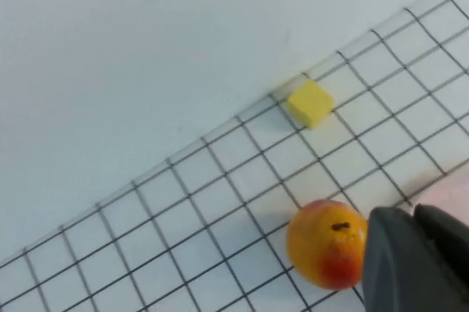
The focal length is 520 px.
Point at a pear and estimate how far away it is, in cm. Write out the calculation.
Position in the image: (325, 241)
Edge pixels: (320, 286), (331, 200)
Size in the image = √((331 − 320)² + (286 − 200)²) = 87 px
True size ≈ 8.1 cm
Distance from the camera = focal length × true size / size in the image = 520 × 8.1 / 87 = 48.4 cm
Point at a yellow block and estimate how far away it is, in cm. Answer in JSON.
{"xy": [309, 103], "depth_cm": 59.5}
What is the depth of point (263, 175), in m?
0.607
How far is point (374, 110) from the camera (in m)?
0.606
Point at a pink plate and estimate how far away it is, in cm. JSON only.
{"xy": [459, 196], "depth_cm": 54.2}
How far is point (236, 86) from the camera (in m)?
0.577
